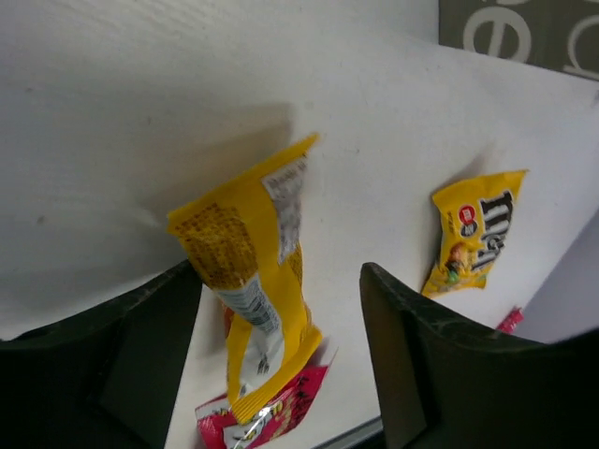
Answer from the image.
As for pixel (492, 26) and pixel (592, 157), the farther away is pixel (592, 157).
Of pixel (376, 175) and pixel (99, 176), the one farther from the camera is pixel (376, 175).
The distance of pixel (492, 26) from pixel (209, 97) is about 116 mm.
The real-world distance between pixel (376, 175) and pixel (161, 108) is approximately 118 mm.
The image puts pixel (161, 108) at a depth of 116 mm.
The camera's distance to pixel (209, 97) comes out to 123 mm.
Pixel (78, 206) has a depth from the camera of 117 mm.
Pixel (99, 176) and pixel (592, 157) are 474 mm apart.
